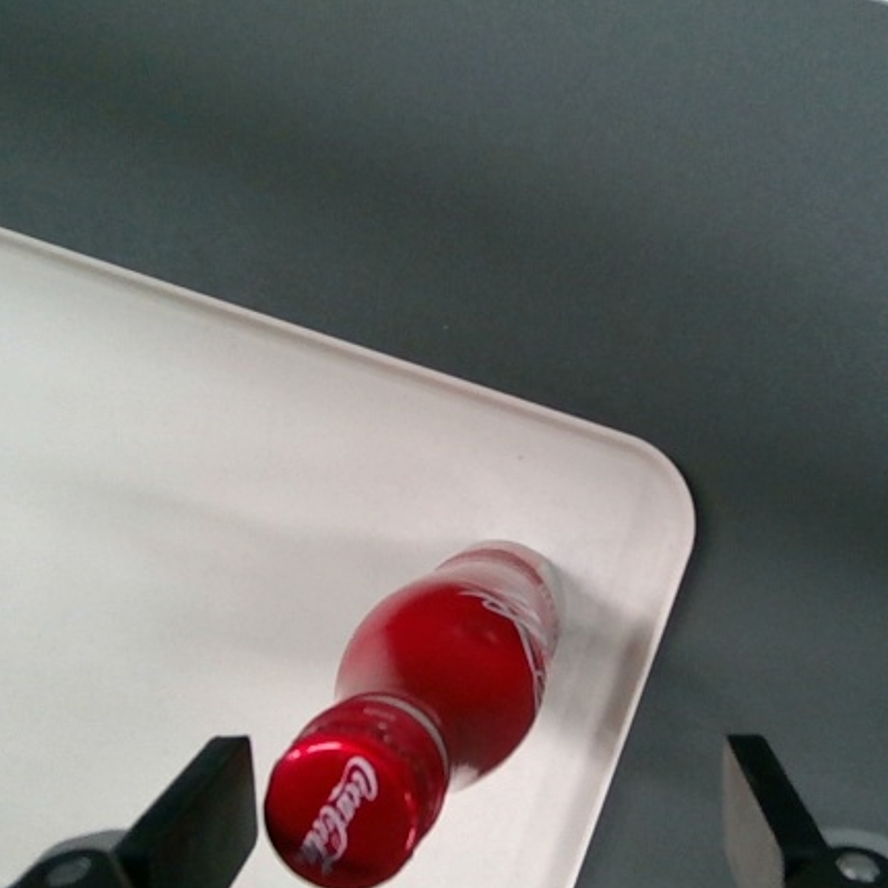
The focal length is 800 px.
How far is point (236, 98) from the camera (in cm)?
32.4
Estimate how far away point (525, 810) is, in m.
0.32
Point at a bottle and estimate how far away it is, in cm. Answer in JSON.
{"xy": [445, 668], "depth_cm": 19.2}
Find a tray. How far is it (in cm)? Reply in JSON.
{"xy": [141, 492], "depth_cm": 32.6}
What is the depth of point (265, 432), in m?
0.32
